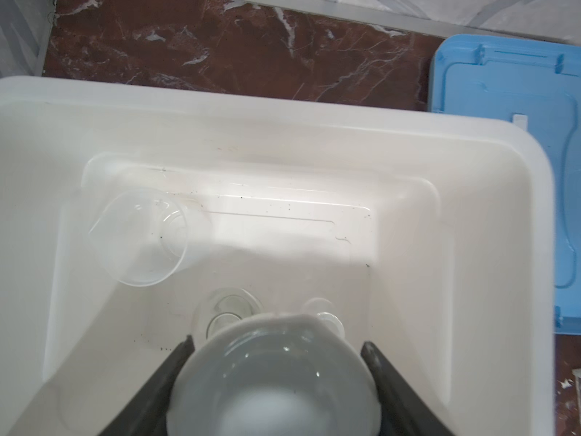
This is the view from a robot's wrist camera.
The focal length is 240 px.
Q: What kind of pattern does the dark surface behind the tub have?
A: It has a marble-like pattern of pale, irregular veins.
Q: How far from the camera would you say the white box at pixel x=496, y=144 is? Roughly is fine. Spell it out.
A: Fourteen centimetres
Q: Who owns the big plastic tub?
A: The photo doesn't show who owns it, so I can't tell.
Q: How much is the distance from the surface at x=19, y=249 to the surface at x=100, y=51? Roughly is fine. Spell it out.
A: Twenty-seven centimetres
Q: If I drew a straight line from the white box at pixel x=496, y=144 to the surface at x=422, y=210, how long would it be? Roughly is fine. Spell it out.
A: Nine centimetres
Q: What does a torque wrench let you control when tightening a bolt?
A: How much torque is applied
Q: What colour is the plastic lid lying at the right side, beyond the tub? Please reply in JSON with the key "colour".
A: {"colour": "blue"}
